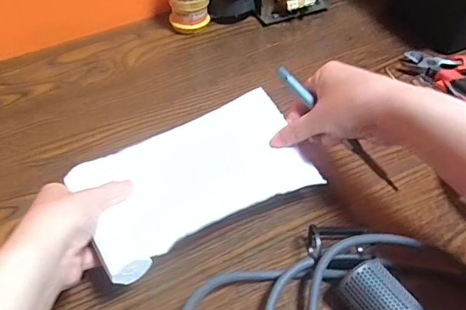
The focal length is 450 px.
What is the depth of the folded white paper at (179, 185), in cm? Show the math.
Opposite edges: (97, 254), (298, 151)
Actual size ≈ 18.3 cm
Apparent size = √((298 − 97)² + (254 − 151)²) = 226 px
Depth = focal length × actual size / apparent size = 450 × 18.3 / 226 = 36.4 cm
